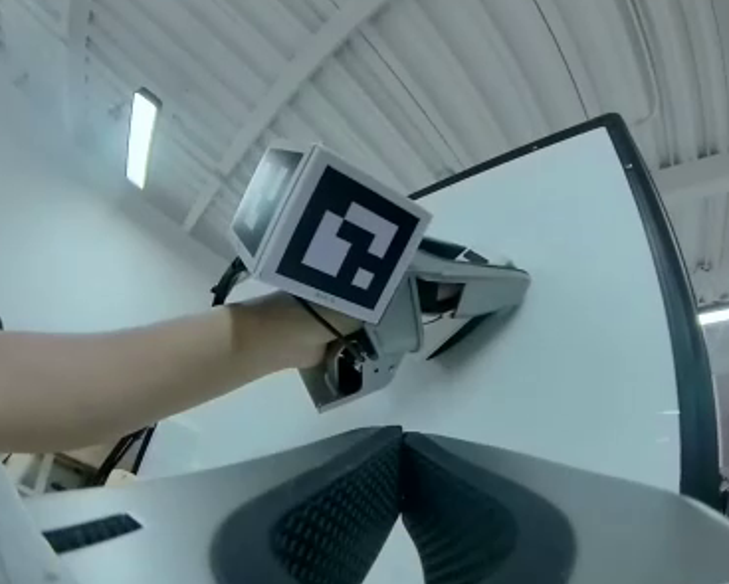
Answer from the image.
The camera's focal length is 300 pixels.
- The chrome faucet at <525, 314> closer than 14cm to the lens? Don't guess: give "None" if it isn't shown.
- None
